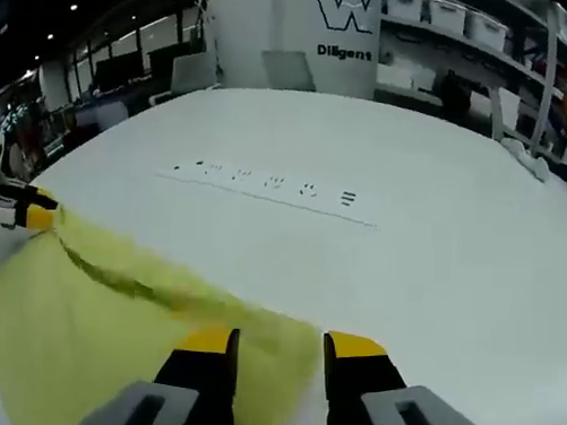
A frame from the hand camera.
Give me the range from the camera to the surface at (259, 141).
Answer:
37.2 cm
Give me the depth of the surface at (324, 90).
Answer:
216.7 cm
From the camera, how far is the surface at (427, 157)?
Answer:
34.8 cm
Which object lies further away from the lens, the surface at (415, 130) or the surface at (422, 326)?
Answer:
the surface at (415, 130)
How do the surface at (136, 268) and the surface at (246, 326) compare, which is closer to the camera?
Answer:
the surface at (246, 326)
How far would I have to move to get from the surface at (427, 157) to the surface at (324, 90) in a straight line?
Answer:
215.1 cm
